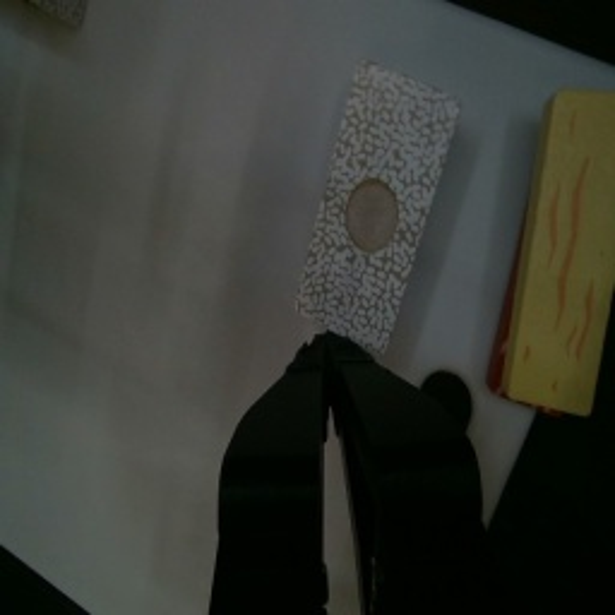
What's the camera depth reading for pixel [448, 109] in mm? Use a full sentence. From the viewpoint of this photo, pixel [448, 109] is 131 mm away.
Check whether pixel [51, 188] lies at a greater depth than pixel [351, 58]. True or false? true
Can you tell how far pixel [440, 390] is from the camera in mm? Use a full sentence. From the look of it, pixel [440, 390] is 158 mm from the camera.
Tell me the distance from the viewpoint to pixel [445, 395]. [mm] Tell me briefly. Along the camera's viewing axis, pixel [445, 395] is 157 mm out.
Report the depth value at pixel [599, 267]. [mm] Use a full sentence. From the look of it, pixel [599, 267] is 123 mm from the camera.
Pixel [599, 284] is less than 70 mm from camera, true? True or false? false
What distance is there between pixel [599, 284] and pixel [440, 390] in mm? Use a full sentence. Measured in 3D, the distance from pixel [599, 284] to pixel [440, 390] is 62 mm.
